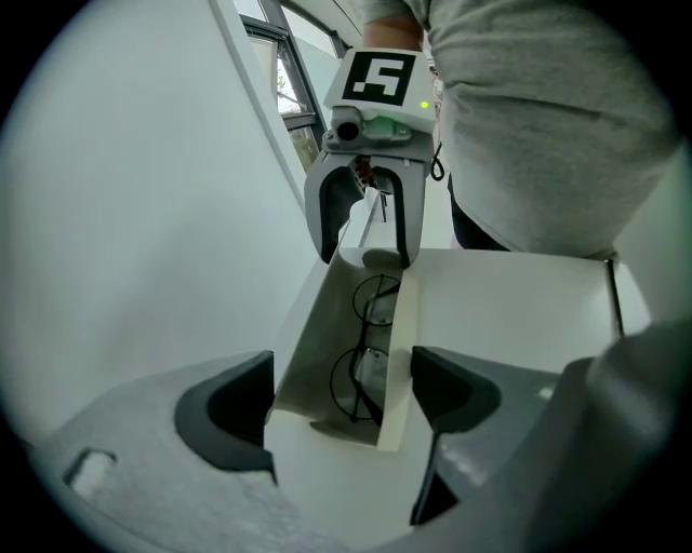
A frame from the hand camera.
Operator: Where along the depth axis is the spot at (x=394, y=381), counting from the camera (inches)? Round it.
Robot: Depth: 4 inches.
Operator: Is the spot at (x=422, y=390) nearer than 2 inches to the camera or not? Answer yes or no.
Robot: No
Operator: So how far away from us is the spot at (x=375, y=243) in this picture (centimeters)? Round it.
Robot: Roughly 144 centimeters from the viewpoint.
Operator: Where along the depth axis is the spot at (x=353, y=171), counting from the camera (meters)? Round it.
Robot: About 0.15 meters from the camera.
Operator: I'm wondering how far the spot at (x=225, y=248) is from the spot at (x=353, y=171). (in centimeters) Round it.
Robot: Looks like 40 centimeters.
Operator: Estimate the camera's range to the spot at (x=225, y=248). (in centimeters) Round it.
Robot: About 37 centimeters.
